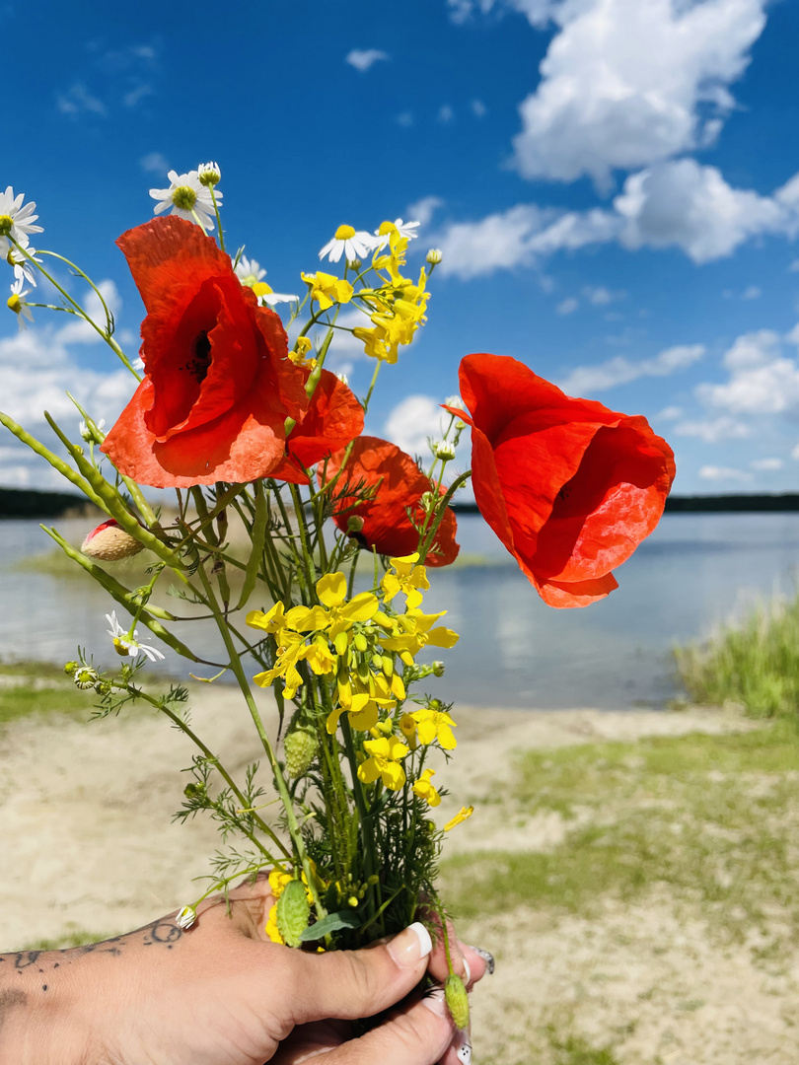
**Please estimate how far the point at x=174, y=248 lies from the yellow flower cluster located at x=364, y=665.
[a] 5 inches
[b] 3 inches
[c] 9 inches**
a

**what is distance of the yellow flower cluster located at x=364, y=665 to the camera
[a] 5 inches
[b] 1 inch
[c] 11 inches
[d] 3 inches**
c

**Let me know the depth of the red poppy flower located at x=202, y=367.
[a] 7 inches
[b] 19 inches
[c] 4 inches
[d] 11 inches**
d

**Please estimate how far the red poppy flower located at x=202, y=367 lies from the point at x=335, y=422.
[a] 1 inch
[b] 7 inches
[c] 4 inches
[d] 2 inches**
d

